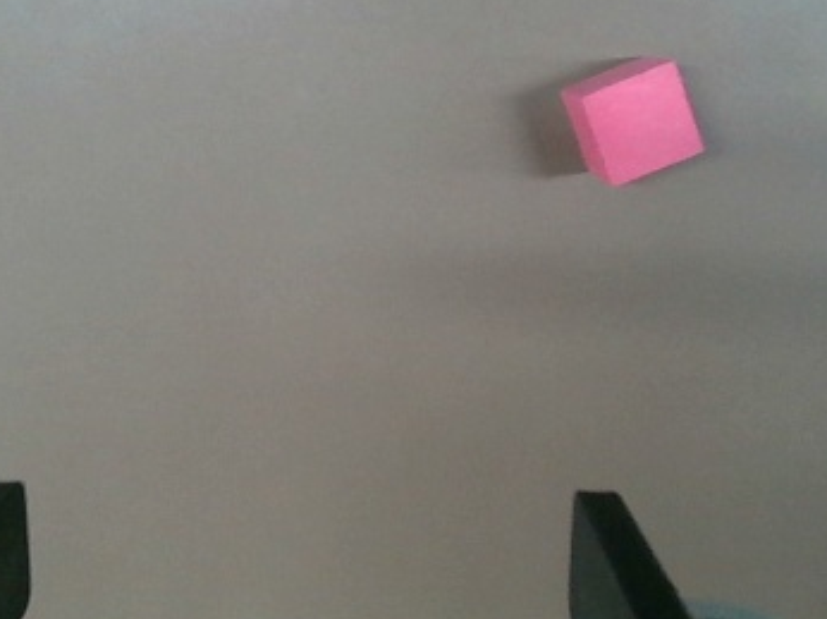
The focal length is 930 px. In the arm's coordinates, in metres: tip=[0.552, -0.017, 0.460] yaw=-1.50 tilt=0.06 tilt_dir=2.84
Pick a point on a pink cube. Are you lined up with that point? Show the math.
Pink cube: pixel (634, 118)
Where the gripper would land: (358, 188)
Error right in the image ≈ 0.168 m
Error up in the image ≈ 0.048 m
Image right, in the arm's axes = (cos(yaw), sin(yaw)) = (cos(-1.50), sin(-1.50)) = (0.071, -0.997)
Image up, in the arm's axes = (-sin(yaw), cos(yaw)) = (0.997, 0.071)
Move = error right · image right + error up · image up = 0.168 · (0.071, -0.997) + 0.048 · (0.997, 0.071) = (0.060, -0.164) m
Target = tip + move = (0.552, -0.017) + (0.060, -0.164) = (0.612, -0.181) m
Distance to move = √(0.060² + (-0.164)²) = 0.175 m
Lined up (within 0.02 m)? 0.175 ≥ 0.02, so no
